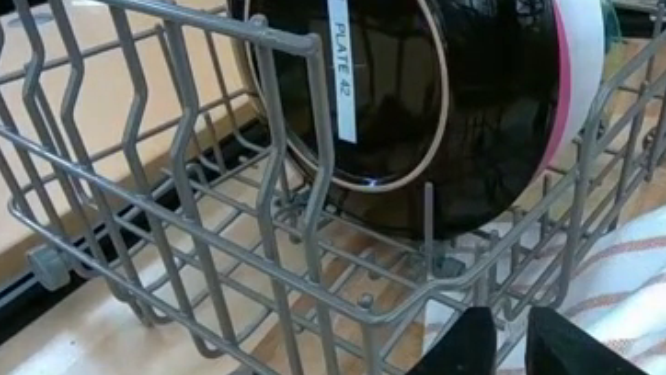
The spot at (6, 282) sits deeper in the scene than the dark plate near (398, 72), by fifteen centimetres.
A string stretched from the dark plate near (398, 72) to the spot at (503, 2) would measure six centimetres.
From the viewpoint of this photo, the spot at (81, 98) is seventy-three centimetres away.
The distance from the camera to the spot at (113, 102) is seventy centimetres.
